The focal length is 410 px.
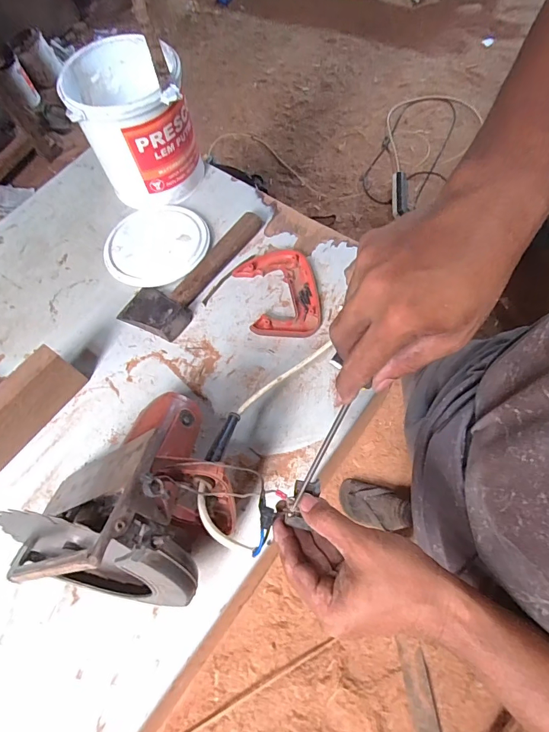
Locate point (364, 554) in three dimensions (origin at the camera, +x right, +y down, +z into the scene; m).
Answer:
(0.067, 0.141, 0.304)

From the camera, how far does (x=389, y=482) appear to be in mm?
1250

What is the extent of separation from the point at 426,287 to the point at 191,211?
58.0 centimetres

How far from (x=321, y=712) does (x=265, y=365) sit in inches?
38.49

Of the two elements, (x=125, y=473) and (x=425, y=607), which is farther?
(x=125, y=473)

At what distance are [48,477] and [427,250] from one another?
0.546 metres

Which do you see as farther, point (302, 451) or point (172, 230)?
point (172, 230)

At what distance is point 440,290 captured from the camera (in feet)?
0.801

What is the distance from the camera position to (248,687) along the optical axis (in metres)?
1.048

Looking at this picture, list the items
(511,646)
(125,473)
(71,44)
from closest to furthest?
(511,646) < (125,473) < (71,44)

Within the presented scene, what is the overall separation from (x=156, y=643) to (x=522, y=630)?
38.3 cm

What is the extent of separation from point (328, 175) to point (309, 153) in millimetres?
152

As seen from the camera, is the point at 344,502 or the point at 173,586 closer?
the point at 173,586

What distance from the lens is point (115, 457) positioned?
0.419 m

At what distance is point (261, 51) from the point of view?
1907mm

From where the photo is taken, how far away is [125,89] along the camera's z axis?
0.692 metres

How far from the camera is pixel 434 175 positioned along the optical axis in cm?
158.8

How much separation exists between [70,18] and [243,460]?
2.347 m

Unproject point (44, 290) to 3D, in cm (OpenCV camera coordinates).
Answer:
(-37.9, -12.5, 67.1)

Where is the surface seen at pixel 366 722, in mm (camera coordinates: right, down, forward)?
(229, 884, 1010)

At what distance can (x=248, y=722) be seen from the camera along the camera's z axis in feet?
3.349

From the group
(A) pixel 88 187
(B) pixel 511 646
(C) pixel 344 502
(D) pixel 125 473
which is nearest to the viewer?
(B) pixel 511 646

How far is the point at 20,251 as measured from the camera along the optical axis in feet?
2.336
